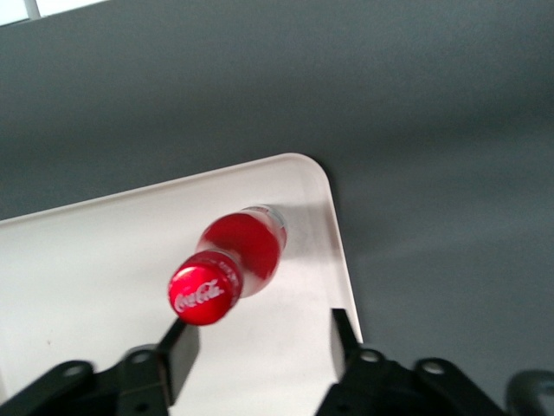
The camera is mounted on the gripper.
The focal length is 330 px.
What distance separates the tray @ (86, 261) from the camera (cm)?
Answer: 31.7 cm
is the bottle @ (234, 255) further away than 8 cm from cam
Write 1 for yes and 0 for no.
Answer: 1
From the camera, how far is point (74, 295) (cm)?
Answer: 32.0 cm
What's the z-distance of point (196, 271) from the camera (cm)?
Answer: 13.3 cm
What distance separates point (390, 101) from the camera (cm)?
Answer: 29.8 cm
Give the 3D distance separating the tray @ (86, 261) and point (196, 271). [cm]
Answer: 24.1 cm
